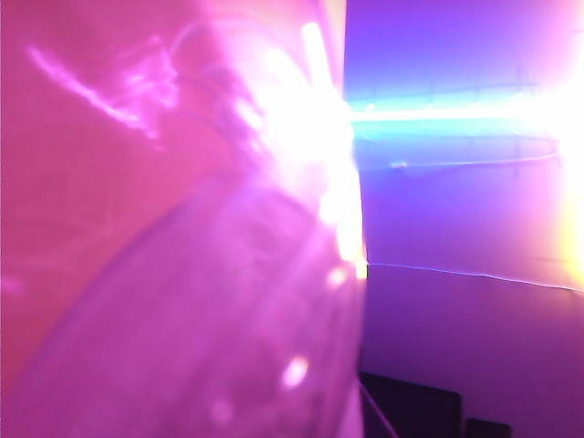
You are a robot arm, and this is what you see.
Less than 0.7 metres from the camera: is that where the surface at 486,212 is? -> no
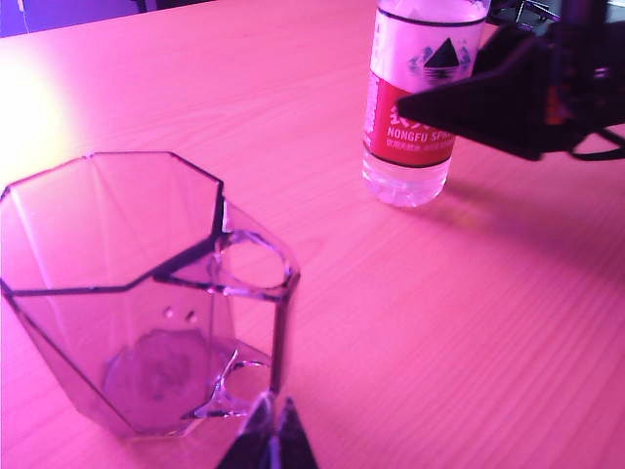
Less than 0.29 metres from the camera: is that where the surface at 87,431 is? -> yes
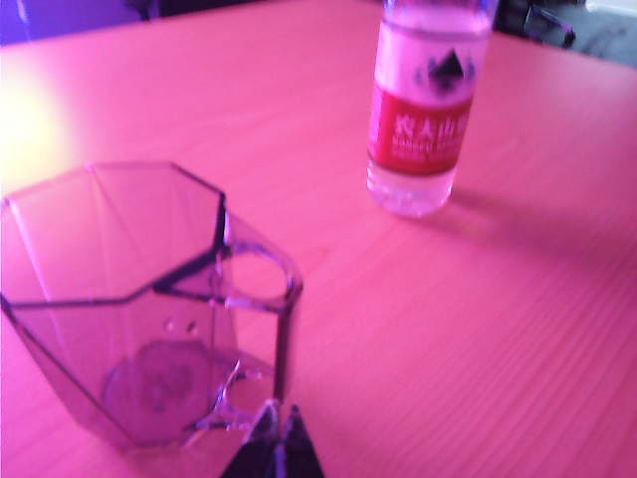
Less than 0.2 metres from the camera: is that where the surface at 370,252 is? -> no
